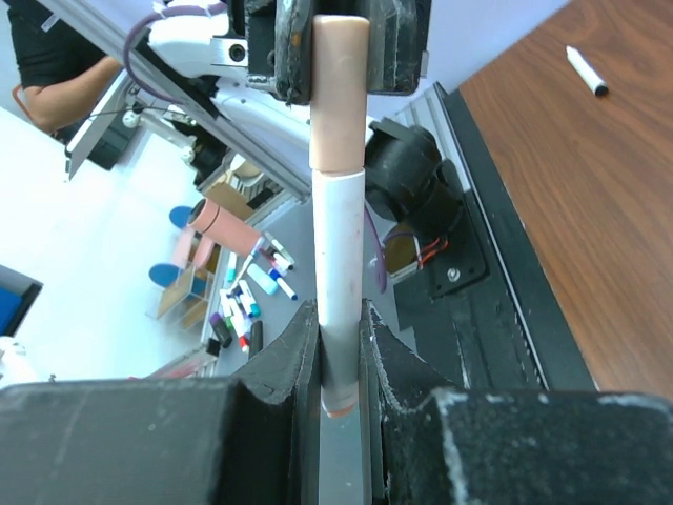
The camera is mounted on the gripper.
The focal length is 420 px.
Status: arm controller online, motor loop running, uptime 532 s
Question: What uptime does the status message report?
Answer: The reported uptime is 532 s.

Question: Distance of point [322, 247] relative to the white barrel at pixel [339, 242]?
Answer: roughly 0.2 inches

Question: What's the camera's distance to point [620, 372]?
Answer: roughly 11.9 inches

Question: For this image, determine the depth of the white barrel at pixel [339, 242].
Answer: roughly 4.0 inches

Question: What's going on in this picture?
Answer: Black gripper jaws hold a white marker with a peach-coloured cap, whose capped end is also held by another gripper, in a tilted view of a workspace with more markers scattered about.

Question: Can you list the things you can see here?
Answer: I can see a marker held by grippers, robot arm parts, scattered markers, a pink cylindrical container, a brown wood-grain surface and part of a person's arm.

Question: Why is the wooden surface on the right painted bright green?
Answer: It isn't green; the wooden surface on the right is brown.

